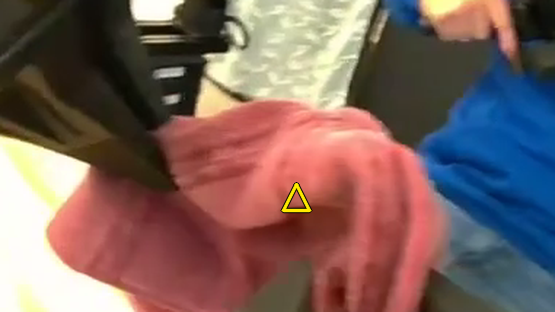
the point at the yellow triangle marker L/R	left
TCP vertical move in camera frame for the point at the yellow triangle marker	up
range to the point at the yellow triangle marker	11.1 cm
